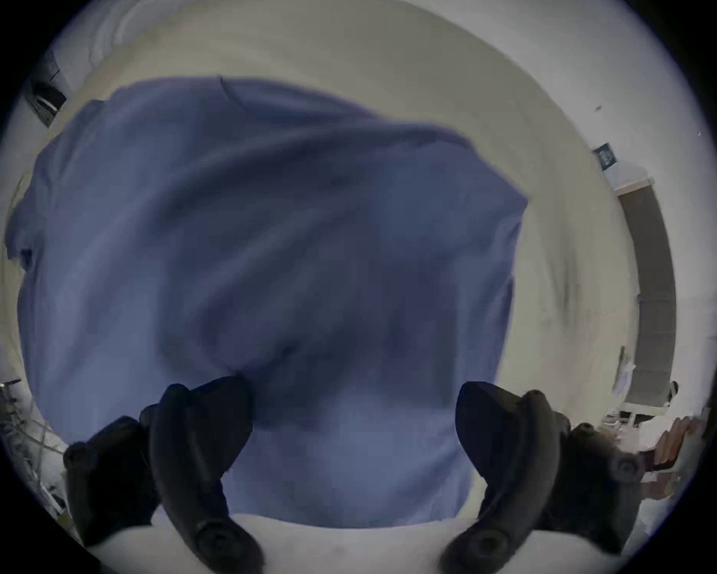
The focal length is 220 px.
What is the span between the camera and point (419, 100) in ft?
0.399

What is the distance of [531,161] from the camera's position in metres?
0.156

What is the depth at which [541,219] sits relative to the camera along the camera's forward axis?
0.148 metres

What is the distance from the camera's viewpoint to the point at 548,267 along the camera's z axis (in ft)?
0.471

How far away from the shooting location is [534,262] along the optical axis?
141 millimetres

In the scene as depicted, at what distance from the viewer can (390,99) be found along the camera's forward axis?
0.376 ft

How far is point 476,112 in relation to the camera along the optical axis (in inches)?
5.53

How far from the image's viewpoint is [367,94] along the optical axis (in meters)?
0.109
